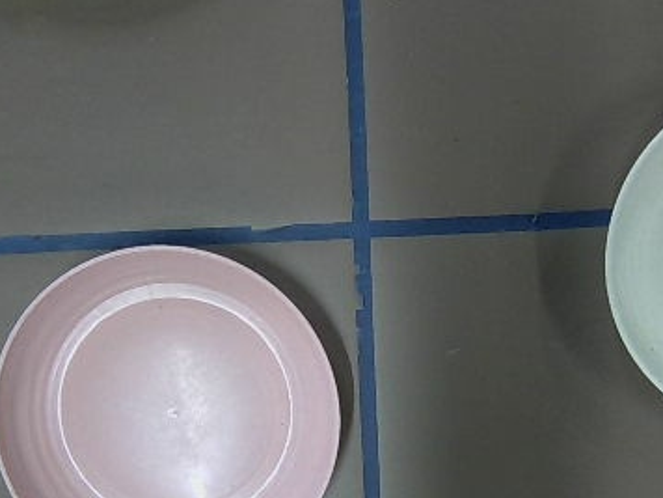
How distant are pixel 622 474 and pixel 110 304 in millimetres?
324

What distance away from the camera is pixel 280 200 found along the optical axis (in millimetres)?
517

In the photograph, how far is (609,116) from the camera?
19.81 inches

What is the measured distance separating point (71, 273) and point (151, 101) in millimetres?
110

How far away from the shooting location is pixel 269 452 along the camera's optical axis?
0.517 meters

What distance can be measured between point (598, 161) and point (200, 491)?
30.9cm

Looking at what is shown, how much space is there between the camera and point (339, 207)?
20.28 inches

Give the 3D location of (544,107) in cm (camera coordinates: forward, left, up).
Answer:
(50.6, -12.4, 8.2)

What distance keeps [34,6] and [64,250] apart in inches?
5.58

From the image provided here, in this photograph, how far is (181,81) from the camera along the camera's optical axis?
52.0cm

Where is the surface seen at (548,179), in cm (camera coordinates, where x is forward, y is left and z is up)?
(50.6, -12.7, 4.0)

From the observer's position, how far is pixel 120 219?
1.718 ft

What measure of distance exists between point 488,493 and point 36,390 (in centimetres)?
27.8

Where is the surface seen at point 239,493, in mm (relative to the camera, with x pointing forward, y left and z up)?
(519, 56, -148)

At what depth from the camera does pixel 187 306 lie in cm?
51.7

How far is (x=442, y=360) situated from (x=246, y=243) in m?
0.136

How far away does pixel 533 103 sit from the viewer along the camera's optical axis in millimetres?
506

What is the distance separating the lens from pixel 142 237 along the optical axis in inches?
20.58
